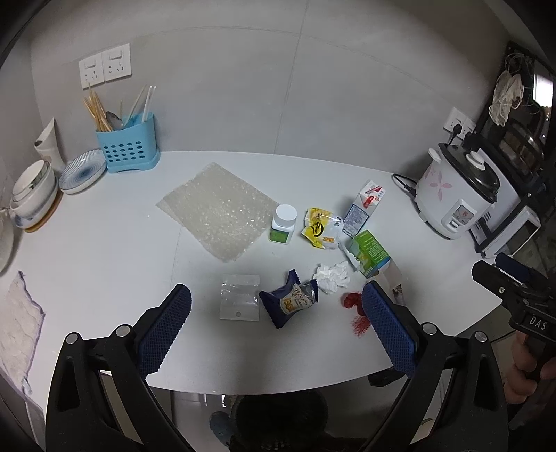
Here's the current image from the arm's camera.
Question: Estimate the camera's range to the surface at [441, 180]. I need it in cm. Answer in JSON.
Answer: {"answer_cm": 43}

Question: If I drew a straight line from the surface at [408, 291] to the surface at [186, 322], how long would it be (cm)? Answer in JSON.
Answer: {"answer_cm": 42}

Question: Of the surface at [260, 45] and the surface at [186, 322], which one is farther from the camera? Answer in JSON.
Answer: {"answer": "surface at [260, 45]"}

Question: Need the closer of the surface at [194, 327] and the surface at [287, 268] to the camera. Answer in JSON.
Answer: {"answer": "surface at [194, 327]"}

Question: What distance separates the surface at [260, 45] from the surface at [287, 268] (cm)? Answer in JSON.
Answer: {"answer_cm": 46}

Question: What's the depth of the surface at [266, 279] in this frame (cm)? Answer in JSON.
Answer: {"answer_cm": 35}

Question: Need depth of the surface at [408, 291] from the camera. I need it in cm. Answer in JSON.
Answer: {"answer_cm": 37}

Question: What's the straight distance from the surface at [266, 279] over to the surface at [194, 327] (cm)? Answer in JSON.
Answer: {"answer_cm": 14}

